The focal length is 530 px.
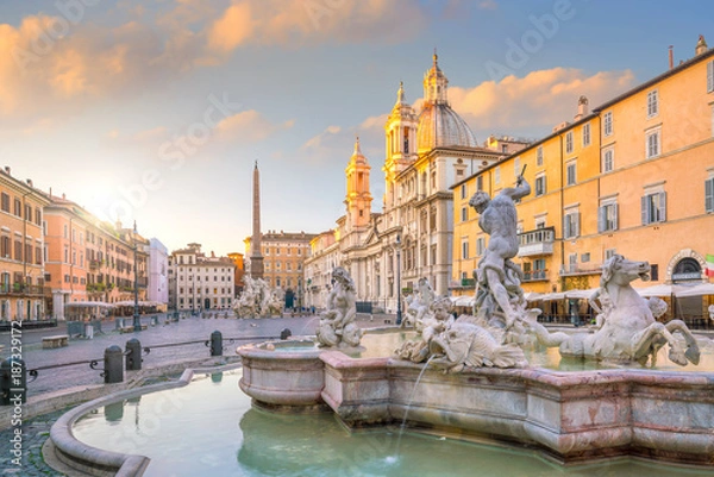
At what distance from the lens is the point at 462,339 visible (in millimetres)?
5730

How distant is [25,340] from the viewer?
25.6 meters

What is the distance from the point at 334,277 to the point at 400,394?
2.53 m

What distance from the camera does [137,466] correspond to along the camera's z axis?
513 cm

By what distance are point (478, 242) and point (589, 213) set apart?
511 inches

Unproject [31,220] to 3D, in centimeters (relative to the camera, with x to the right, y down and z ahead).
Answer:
(-2550, -140, 4178)

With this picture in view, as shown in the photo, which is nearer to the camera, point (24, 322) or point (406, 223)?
point (24, 322)

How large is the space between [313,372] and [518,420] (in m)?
2.88

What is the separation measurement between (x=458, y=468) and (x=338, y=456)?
129 cm

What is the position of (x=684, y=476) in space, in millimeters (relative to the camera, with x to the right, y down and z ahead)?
(2933, 2129, 4770)

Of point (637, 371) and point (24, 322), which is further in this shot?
point (24, 322)

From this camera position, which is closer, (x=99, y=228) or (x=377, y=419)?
(x=377, y=419)

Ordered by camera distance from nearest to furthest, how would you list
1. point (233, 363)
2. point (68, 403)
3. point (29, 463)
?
1. point (29, 463)
2. point (68, 403)
3. point (233, 363)

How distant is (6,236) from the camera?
3716cm

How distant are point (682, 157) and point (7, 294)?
41.1m

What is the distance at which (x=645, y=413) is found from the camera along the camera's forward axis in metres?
5.01

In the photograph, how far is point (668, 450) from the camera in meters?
4.98

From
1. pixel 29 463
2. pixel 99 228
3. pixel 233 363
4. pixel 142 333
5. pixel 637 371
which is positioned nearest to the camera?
pixel 637 371

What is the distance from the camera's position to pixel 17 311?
125ft

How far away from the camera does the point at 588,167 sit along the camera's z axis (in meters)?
32.2

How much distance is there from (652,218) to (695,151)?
386cm

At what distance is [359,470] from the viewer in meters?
5.27

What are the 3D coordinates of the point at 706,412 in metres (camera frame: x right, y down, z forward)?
(3.13, 1.56, 4.79)
